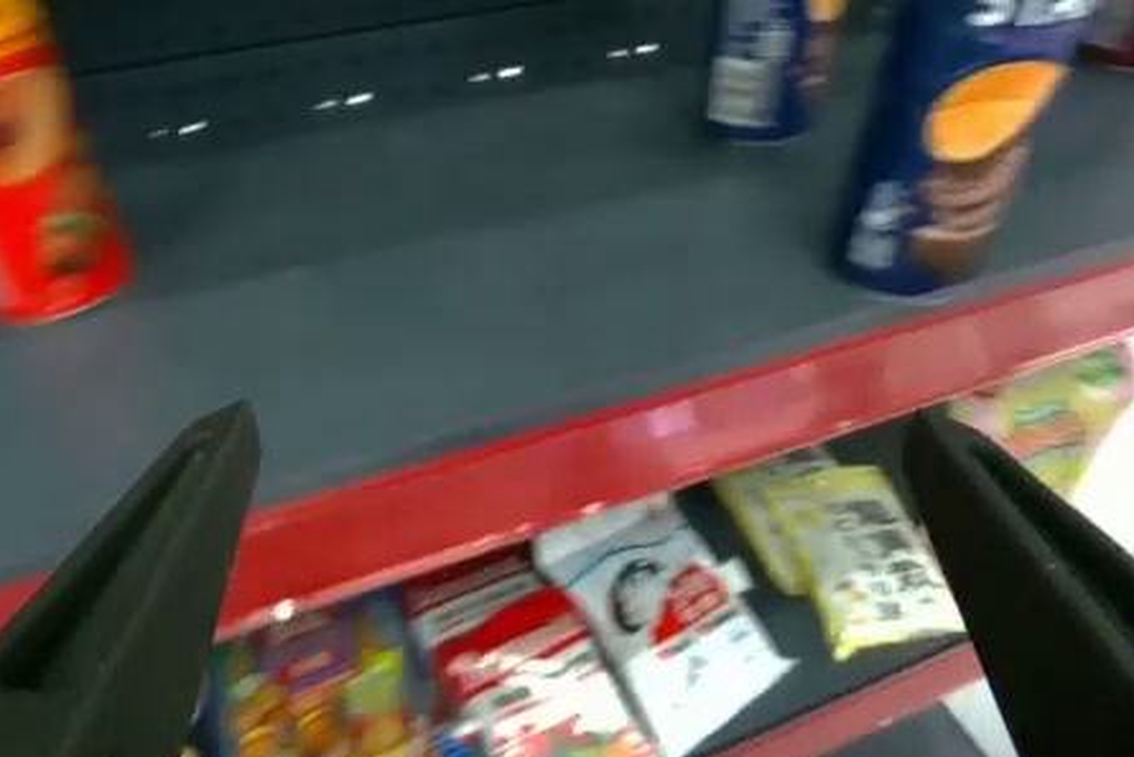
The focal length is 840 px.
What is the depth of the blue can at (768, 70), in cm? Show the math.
True size ~ 4.7 cm
Edge pixels: (712, 69), (802, 72)
Apparent size = sqrt((802 - 712)**2 + (72 - 69)**2) = 90 px
Distance from the camera = focal length * true size / apparent size = 840 * 4.7 / 90 = 43.9 cm
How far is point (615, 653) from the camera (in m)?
0.665
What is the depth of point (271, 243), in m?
0.409
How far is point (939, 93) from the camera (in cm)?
30.3
